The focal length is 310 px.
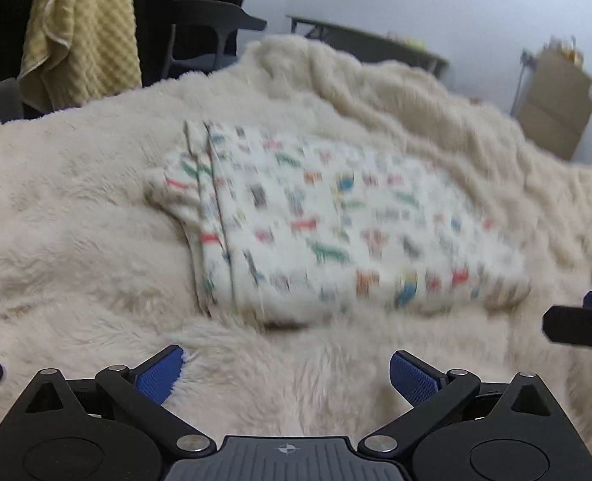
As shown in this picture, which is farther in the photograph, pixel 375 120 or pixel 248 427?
pixel 375 120

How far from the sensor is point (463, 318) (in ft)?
0.667

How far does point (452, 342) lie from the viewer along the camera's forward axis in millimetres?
186

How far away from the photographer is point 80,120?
0.322m

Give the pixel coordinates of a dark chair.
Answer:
(209, 29)

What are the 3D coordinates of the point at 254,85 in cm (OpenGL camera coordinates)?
(-7.5, 29.4, -54.7)

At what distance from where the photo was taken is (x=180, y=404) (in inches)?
4.65

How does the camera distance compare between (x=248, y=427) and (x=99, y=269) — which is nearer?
(x=248, y=427)

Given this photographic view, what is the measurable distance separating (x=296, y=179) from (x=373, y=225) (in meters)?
0.075

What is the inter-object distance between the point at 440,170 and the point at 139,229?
359mm

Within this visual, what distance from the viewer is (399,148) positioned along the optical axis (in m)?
0.429

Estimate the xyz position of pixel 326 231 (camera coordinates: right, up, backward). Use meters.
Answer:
(0.021, 0.006, -0.219)

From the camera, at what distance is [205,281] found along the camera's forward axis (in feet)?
0.565

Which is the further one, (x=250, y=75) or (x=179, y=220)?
(x=250, y=75)

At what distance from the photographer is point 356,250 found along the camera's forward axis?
209 mm

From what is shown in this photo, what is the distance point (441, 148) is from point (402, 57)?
4.952 ft

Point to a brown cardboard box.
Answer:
[558, 104]

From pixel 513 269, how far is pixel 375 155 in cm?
18.8

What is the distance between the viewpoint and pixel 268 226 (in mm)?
214

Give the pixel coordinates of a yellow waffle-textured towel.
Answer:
(83, 41)
